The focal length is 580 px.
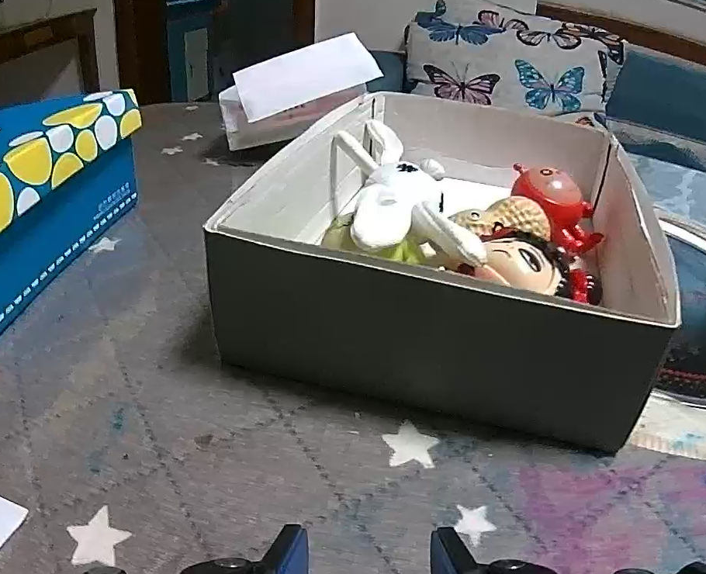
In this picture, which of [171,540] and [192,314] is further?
[192,314]

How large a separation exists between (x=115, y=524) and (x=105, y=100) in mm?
293

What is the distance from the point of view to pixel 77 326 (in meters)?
0.30

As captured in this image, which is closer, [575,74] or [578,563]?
[578,563]

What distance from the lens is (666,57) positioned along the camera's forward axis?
1712 millimetres

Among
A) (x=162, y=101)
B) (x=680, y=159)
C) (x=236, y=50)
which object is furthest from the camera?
(x=236, y=50)

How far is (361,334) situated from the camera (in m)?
0.23

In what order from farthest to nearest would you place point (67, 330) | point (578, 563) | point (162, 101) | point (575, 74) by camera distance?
point (162, 101) → point (575, 74) → point (67, 330) → point (578, 563)

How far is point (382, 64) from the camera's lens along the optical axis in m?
1.66

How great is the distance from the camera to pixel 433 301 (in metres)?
0.21

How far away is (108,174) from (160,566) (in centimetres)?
29.6

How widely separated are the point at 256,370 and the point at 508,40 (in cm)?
163.0

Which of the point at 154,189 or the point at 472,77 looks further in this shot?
the point at 472,77

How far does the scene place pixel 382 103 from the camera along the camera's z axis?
45.6 centimetres

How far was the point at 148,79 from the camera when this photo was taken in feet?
7.84

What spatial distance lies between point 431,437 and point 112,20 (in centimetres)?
252.5

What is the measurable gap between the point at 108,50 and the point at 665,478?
2.61m

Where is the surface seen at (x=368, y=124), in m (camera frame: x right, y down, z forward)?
(0.011, -0.123, 0.425)

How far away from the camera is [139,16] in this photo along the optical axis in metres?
2.19

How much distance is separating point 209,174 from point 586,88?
1.44m

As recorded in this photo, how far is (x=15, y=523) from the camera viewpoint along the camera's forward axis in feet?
0.61

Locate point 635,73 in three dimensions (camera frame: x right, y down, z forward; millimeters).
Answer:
(922, -761, 1694)

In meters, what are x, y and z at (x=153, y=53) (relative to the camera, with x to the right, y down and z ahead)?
(-0.889, -1.088, 2.371)
